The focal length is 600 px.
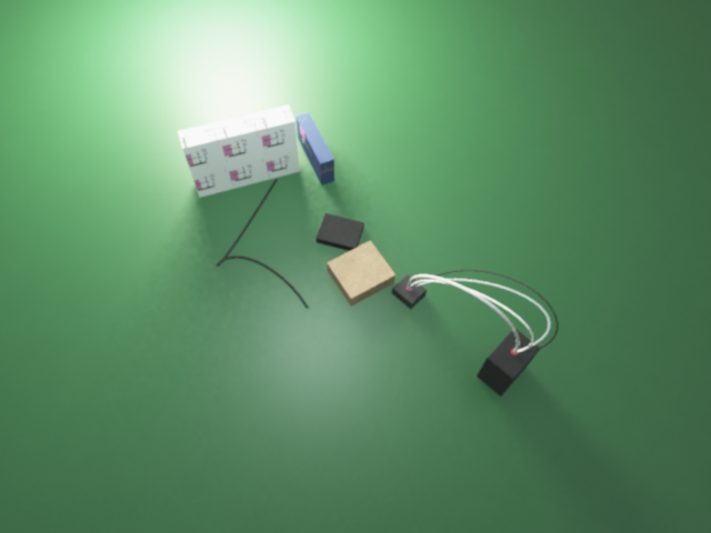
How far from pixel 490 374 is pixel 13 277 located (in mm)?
1151

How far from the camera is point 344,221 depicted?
152.9cm

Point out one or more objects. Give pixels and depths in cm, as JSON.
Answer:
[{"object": "box", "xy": [340, 232], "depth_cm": 151.2}]

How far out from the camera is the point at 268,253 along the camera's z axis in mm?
1503

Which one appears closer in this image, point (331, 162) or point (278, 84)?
point (331, 162)

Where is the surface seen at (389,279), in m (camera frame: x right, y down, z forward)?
(0.081, 0.030, 1.431)

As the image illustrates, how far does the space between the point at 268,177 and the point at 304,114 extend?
0.636ft

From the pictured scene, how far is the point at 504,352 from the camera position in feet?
4.12

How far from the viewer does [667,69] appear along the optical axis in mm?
1853

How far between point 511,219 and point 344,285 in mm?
489

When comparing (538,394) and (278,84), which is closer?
(538,394)

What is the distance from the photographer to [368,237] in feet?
5.03

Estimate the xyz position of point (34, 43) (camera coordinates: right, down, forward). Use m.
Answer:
(-0.992, -0.689, 1.859)

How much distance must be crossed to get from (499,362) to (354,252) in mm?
435

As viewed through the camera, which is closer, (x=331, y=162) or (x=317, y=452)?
(x=317, y=452)

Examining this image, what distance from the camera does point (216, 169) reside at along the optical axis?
1513mm

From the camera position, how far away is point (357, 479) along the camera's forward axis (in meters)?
1.24

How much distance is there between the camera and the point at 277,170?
5.237ft
